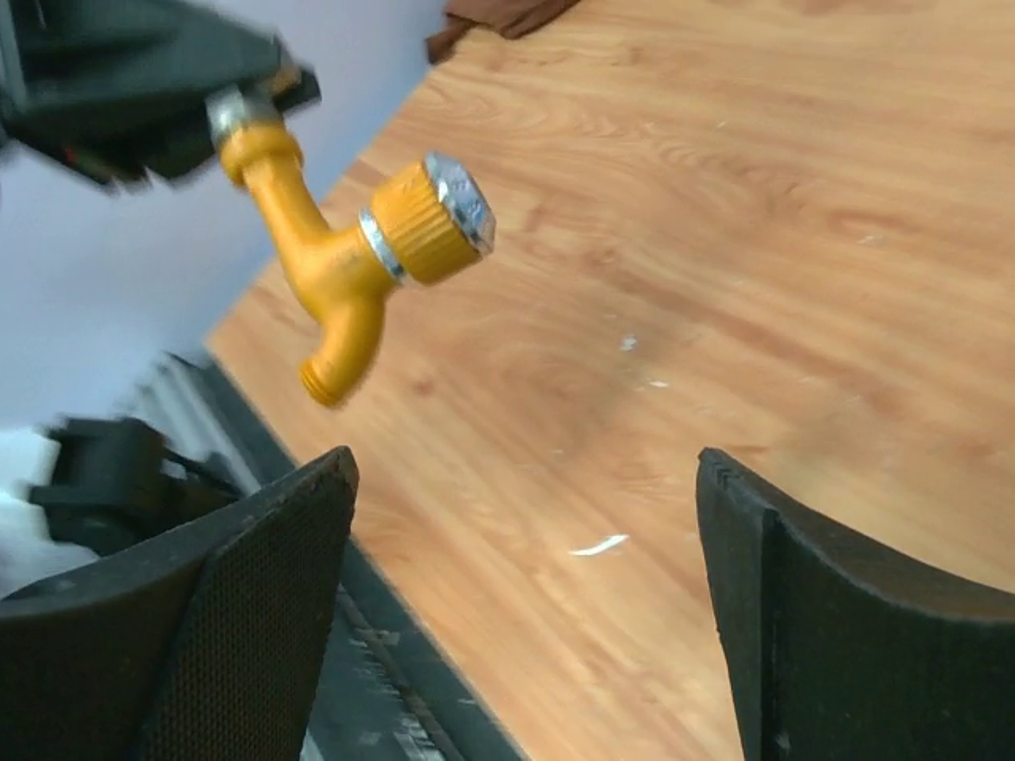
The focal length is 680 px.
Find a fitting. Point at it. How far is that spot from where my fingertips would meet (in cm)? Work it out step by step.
Where the fingertips would meet: at (527, 466), depth ≈ 14.9 cm
Fitting: at (419, 237), depth ≈ 21.6 cm
Forward = object depth - fingertip depth = 21.6 - 14.9 = 6.7 cm
Right of the fingertips ≈ -3.7 cm
Down from the fingertips ≈ -6.4 cm
Total distance = sqrt(forward^2 + right^2 + down^2) = sqrt(6.7^2 + (-3.7)^2 + (-6.4)^2) = 10.0 cm
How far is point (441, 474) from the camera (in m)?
0.484
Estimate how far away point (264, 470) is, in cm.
60.3
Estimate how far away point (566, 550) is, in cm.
40.6
